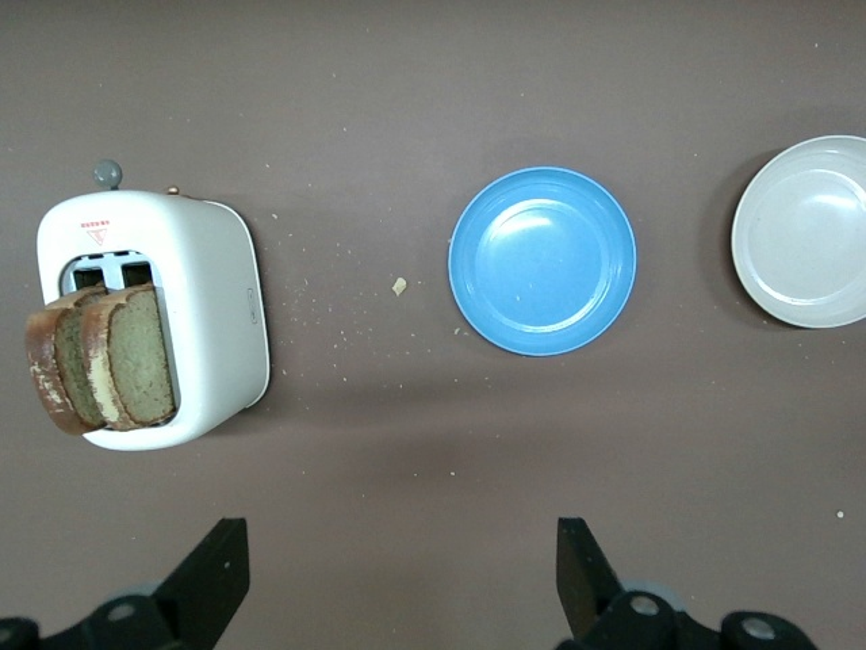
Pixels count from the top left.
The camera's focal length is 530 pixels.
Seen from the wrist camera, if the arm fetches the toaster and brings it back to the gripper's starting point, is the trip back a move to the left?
no
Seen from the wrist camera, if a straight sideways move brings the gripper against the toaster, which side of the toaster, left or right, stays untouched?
left
